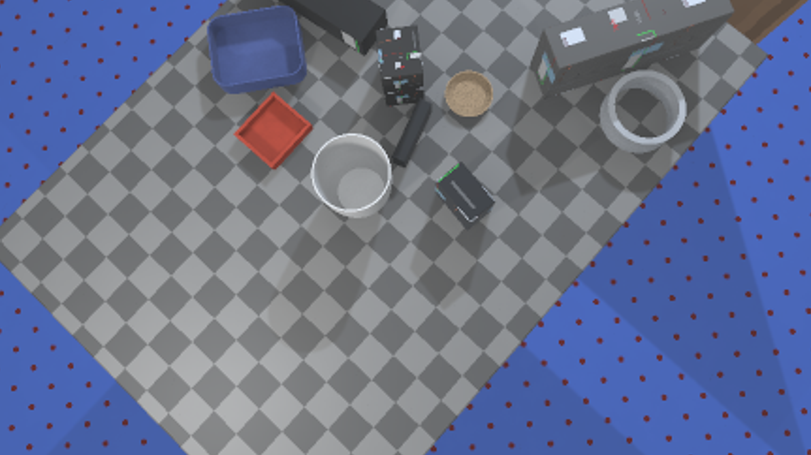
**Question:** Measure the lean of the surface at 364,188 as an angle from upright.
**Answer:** approximately 90 deg

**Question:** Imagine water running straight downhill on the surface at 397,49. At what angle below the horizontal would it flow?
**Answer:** approximately 0 deg

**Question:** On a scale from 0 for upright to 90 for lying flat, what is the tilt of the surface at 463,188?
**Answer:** approximately 90 deg

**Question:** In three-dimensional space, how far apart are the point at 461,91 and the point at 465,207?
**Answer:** approximately 18 cm

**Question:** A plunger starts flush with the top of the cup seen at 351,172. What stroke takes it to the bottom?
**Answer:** approximately 12 cm

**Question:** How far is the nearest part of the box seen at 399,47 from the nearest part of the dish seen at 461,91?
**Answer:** approximately 3 cm

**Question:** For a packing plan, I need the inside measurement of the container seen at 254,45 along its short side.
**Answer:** approximately 9 cm

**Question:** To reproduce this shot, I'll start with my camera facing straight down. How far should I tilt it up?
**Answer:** approximately 7 deg

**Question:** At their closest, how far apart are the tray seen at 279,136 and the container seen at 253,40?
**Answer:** approximately 1 cm

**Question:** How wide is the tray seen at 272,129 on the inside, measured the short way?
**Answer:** approximately 6 cm

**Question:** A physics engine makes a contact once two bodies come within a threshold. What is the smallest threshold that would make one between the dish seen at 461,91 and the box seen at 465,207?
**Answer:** approximately 7 cm

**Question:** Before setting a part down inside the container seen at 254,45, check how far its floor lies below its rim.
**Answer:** approximately 3 cm

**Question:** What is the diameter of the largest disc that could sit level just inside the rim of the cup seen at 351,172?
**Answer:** approximately 8 cm

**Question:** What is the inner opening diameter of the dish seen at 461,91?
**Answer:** approximately 6 cm

